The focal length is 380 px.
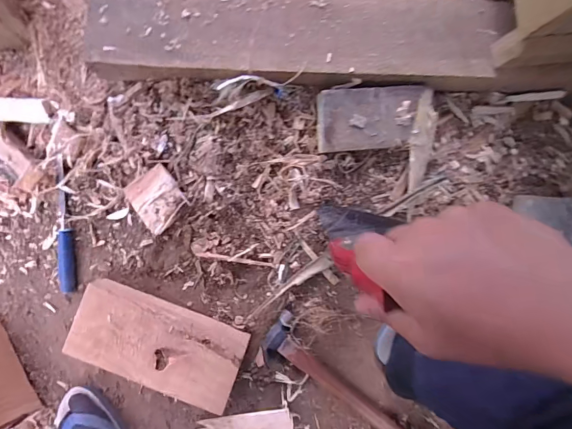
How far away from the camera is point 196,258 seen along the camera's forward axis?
0.61 meters

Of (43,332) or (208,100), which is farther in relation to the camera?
(43,332)

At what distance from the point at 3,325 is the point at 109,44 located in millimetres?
541

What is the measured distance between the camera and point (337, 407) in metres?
0.63

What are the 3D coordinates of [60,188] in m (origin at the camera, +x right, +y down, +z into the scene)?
(-0.368, -0.042, 0.609)

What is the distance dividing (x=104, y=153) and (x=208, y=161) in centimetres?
17.2

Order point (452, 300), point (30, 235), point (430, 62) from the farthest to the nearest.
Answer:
point (30, 235), point (430, 62), point (452, 300)

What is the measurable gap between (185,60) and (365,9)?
0.900 feet

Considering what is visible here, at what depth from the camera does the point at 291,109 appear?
613 mm

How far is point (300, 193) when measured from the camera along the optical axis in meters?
0.62

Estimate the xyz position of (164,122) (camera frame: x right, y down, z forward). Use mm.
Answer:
(-193, -146, 597)

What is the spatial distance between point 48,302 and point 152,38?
0.49 m

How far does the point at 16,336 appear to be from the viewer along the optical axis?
68.0 centimetres

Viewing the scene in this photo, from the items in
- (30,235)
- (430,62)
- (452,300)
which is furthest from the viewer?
(30,235)

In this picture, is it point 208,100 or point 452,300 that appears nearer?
point 452,300

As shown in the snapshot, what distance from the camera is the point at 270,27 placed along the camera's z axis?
0.56 m

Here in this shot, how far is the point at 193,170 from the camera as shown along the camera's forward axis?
1.982ft

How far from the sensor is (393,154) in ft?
2.09

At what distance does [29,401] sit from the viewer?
0.63m

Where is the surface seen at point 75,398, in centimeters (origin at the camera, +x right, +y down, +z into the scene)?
(-35.4, 30.9, 62.2)

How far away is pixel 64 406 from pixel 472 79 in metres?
0.84

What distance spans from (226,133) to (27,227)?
406mm

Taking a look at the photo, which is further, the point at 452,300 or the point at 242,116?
the point at 242,116
